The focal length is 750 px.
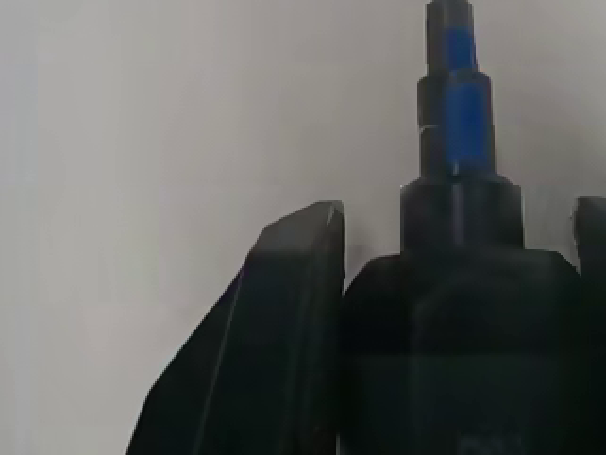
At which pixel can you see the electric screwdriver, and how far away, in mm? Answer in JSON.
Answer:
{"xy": [457, 363], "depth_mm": 80}

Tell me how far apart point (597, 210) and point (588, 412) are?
0.029 m

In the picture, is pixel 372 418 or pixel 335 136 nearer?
pixel 372 418

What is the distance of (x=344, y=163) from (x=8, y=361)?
8.8cm

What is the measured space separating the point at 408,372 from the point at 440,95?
0.037m

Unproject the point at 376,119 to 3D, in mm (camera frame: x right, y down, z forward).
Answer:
(12, -17, 115)

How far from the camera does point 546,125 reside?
103 mm

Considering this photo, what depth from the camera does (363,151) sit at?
11.5cm

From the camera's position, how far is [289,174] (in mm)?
124

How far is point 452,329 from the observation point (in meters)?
0.081

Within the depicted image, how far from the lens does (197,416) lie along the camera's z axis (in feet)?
0.220

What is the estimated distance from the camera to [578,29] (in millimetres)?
104

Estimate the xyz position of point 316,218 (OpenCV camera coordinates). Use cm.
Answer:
(0.2, -0.1, 10.1)

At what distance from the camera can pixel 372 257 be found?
10.8 cm

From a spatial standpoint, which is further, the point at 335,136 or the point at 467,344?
the point at 335,136

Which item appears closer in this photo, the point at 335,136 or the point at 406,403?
the point at 406,403

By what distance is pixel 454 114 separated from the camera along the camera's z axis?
0.095m
